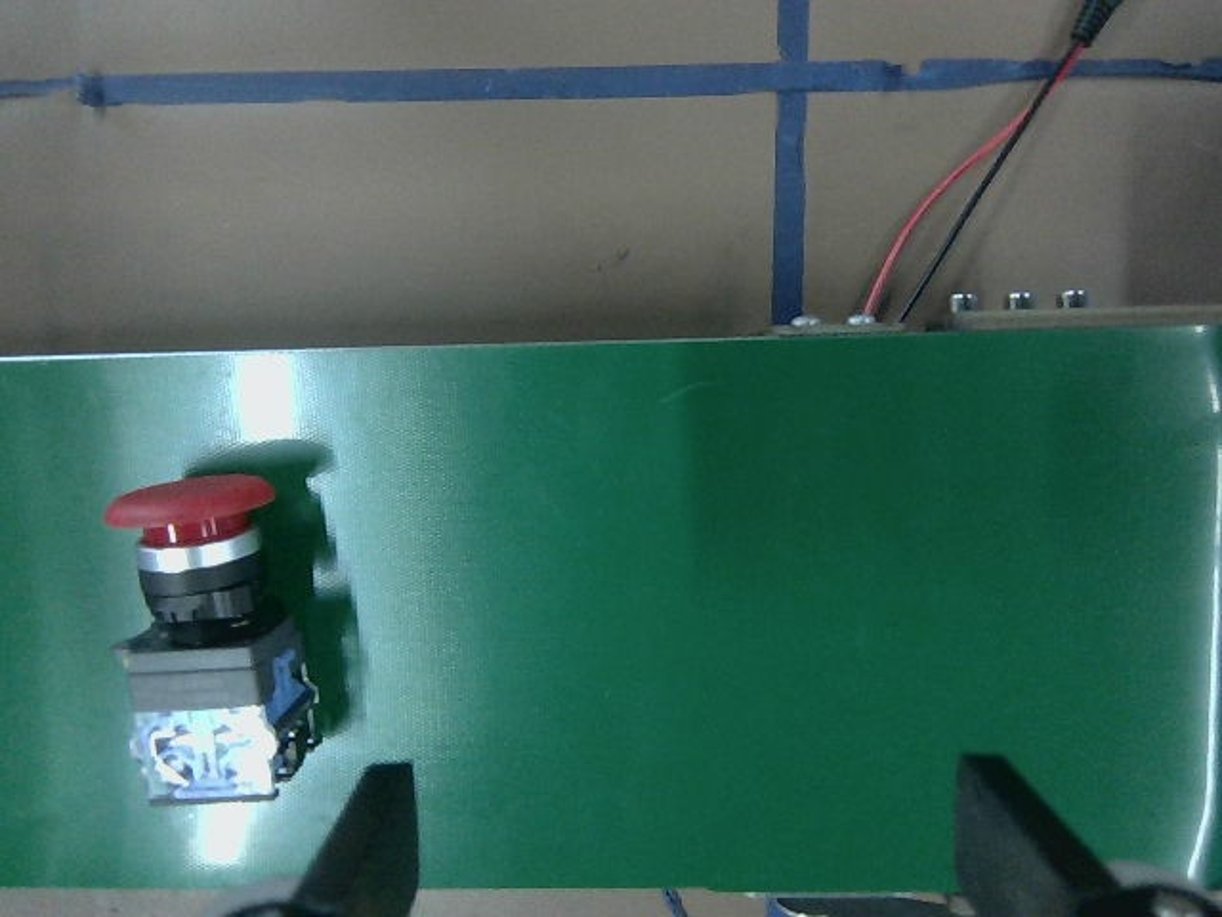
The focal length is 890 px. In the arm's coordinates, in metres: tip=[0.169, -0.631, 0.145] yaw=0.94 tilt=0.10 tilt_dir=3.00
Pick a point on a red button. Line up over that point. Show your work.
Red button: pixel (193, 511)
Going straight down, the gripper lands at: (673, 663)
Gap right in the picture ≈ -0.119 m
Gap up in the picture ≈ 0.046 m
Picture right, in the arm's axes = (cos(yaw), sin(yaw)) = (cos(0.94), sin(0.94)) = (0.590, 0.808)
Picture up, in the arm's axes = (-sin(yaw), cos(yaw)) = (-0.808, 0.590)
Move = gap right × picture right + gap up × picture up = -0.119 × (0.590, 0.808) + 0.046 × (-0.808, 0.590) = (-0.107, -0.069) m
Goal = tip + move = (0.169, -0.631) + (-0.107, -0.069) = (0.062, -0.700) m
Distance to move = √((-0.107)² + (-0.069)²) = 0.127 m
Lined up before the move (within 0.02 m)? 0.127 ≥ 0.02, so no
